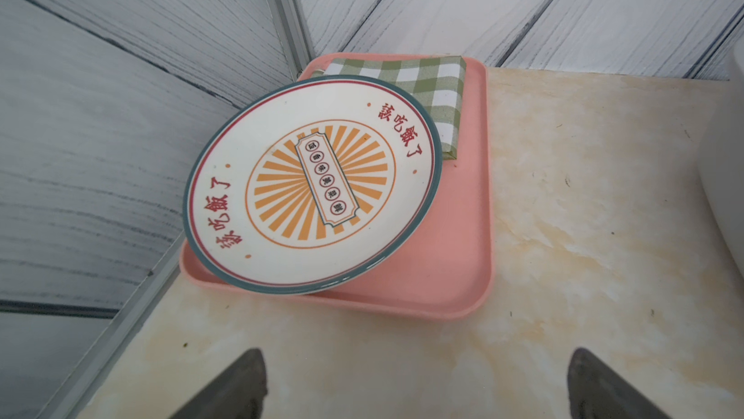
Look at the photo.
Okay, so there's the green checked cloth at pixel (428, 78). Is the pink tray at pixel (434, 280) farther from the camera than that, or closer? closer
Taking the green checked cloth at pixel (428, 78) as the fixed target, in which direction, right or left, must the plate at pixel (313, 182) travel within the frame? right
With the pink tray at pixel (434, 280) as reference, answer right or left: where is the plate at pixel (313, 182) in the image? left
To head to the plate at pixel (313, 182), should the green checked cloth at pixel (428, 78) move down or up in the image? down
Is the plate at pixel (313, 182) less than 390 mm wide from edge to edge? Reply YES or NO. YES
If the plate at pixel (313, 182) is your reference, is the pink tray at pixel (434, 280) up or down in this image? down
